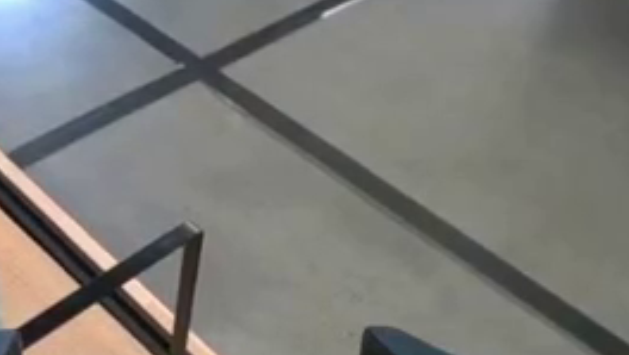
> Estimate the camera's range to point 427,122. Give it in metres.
approx. 2.20m
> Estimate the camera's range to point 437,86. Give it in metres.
approx. 2.33m
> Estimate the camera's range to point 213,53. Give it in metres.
approx. 2.28m
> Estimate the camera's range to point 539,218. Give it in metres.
approx. 1.99m
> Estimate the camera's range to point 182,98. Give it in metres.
approx. 2.10m
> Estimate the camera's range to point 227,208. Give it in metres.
approx. 1.82m
